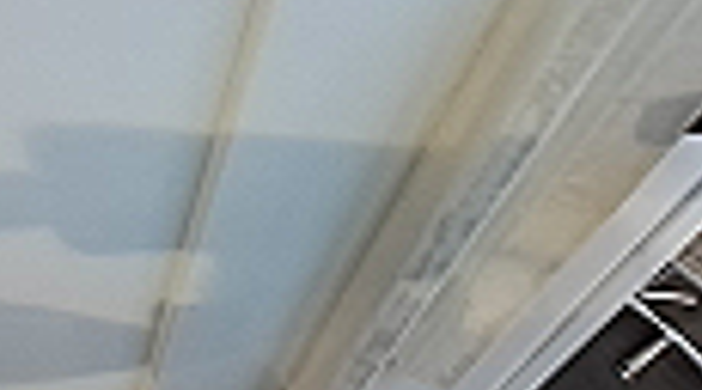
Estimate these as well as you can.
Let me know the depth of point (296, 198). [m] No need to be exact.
Its depth is about 0.16 m.

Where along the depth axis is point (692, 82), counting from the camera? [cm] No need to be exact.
Somewhere near 18 cm.

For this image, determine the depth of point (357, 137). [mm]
Estimated at 155 mm.

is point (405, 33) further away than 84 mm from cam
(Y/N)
Y

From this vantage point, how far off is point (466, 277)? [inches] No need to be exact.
About 9 in.

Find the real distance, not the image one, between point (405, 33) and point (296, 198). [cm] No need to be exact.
They're about 5 cm apart.

